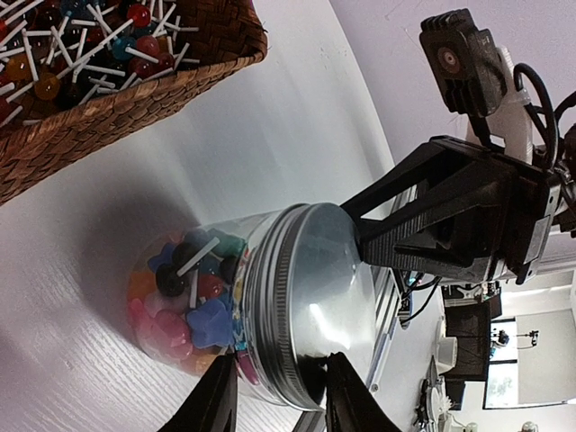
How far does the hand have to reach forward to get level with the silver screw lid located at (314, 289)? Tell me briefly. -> 2.0 cm.
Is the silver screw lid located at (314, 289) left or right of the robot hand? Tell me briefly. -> It's right for the silver screw lid located at (314, 289).
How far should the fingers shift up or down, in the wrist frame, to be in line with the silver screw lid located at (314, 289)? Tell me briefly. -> 1.9 cm up in the tool frame.
